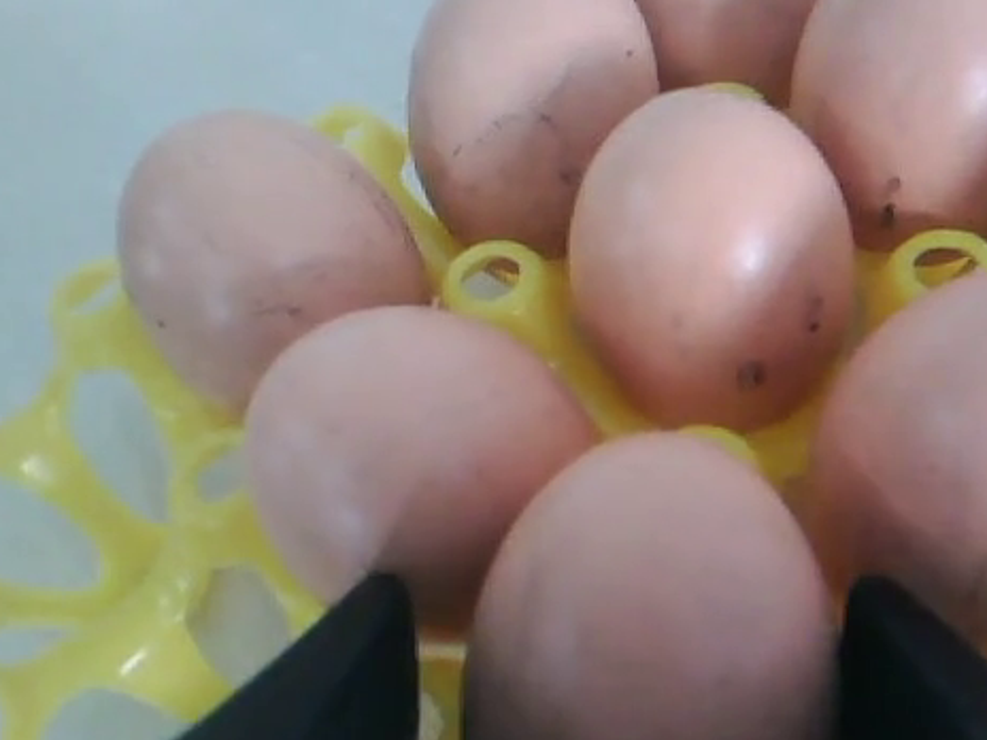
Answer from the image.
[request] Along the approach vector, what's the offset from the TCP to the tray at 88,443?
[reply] 8.8 centimeters
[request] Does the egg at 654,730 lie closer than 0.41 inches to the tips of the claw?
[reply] No
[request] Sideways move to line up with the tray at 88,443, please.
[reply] Left by 10.5 centimeters
